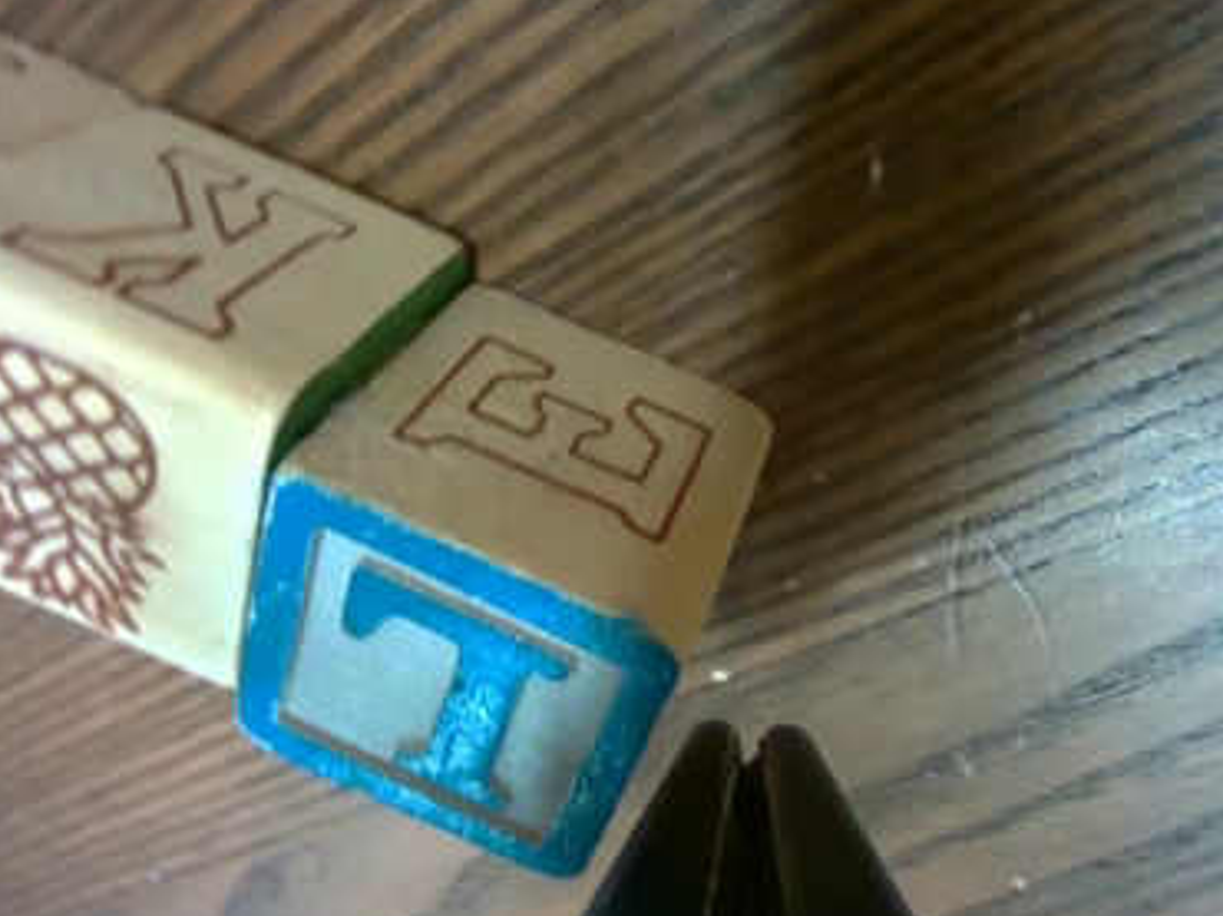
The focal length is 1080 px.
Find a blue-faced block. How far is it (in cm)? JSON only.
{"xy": [507, 504], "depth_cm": 7.8}
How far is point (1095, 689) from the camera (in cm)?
10.4
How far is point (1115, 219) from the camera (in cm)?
8.2
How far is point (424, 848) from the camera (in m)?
0.140
